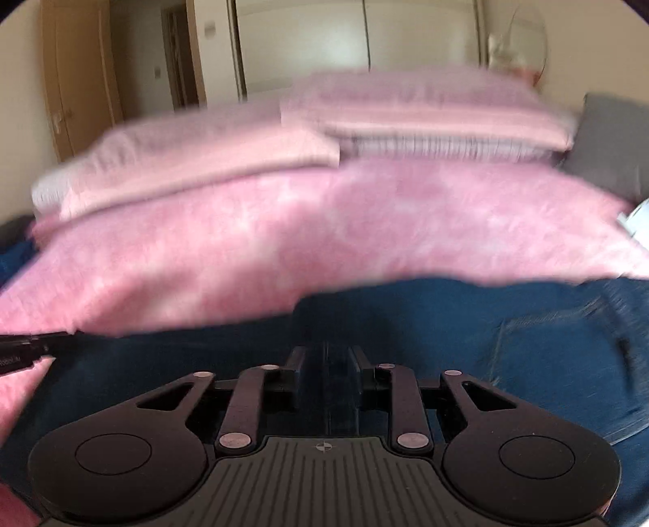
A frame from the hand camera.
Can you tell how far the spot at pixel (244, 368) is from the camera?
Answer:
Approximately 0.178 metres
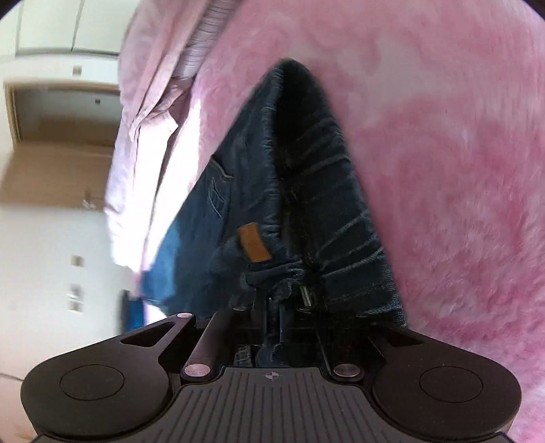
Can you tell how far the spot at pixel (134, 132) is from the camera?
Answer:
Approximately 0.553 metres
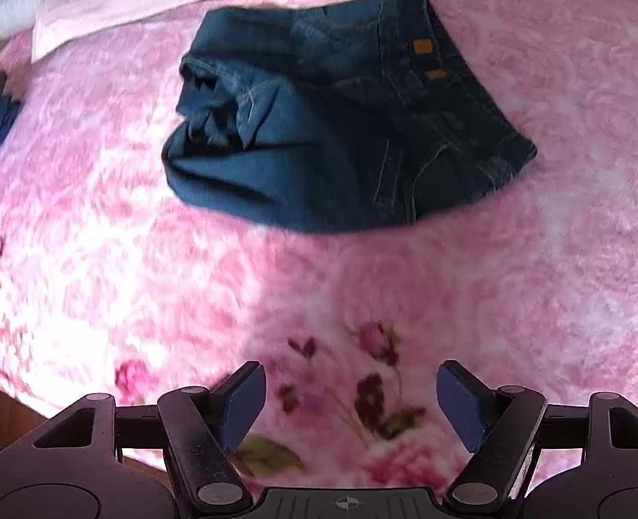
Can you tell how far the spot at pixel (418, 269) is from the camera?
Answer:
Approximately 0.438 metres
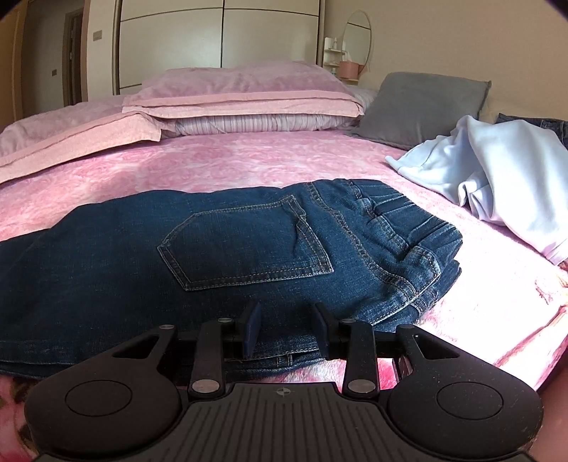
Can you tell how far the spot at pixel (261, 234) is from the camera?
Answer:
Approximately 0.232 metres
